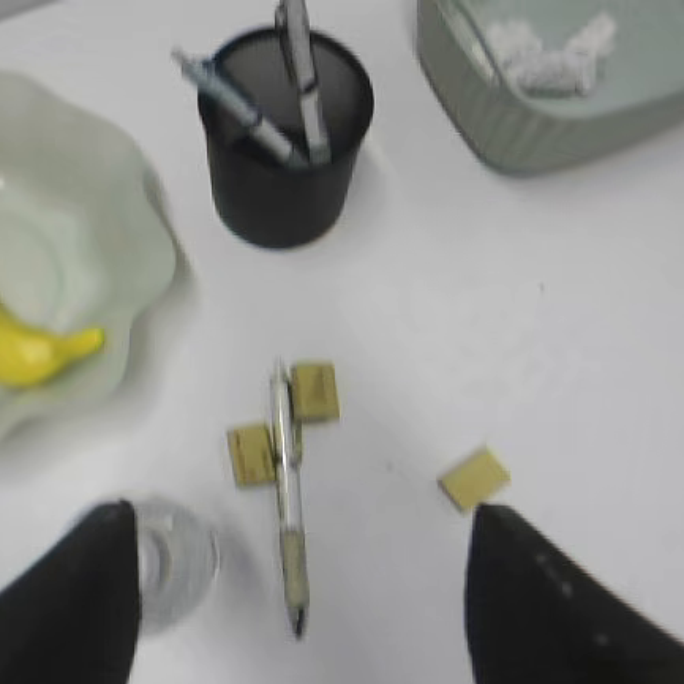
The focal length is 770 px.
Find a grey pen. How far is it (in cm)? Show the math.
Position in the image: (281, 425)
Opposite edges: (279, 362), (299, 636)
Size in the image = √((299 - 279)² + (636 - 362)²) = 275 px
Physical size ≈ 14.1 cm
Depth = focal length × physical size / size in the image = 770 × 14.1 / 275 = 39.5 cm
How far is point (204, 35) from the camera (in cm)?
47.7
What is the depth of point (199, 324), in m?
0.429
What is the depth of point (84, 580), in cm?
9.3
